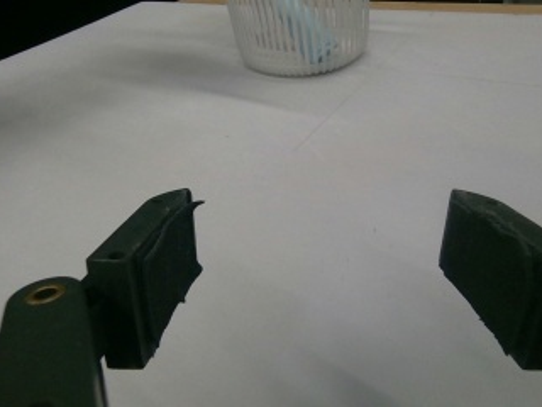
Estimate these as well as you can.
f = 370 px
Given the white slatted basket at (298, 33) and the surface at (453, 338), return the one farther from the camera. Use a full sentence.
Looking at the white slatted basket at (298, 33) and the surface at (453, 338), the one further back is the white slatted basket at (298, 33).
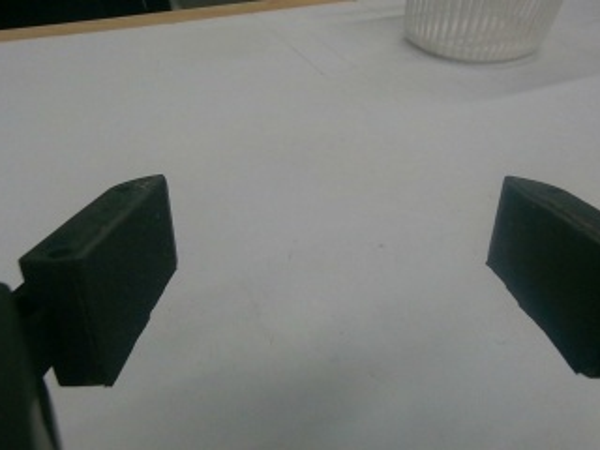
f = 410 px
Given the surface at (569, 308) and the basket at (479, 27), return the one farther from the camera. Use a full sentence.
Looking at the surface at (569, 308) and the basket at (479, 27), the one further back is the basket at (479, 27).
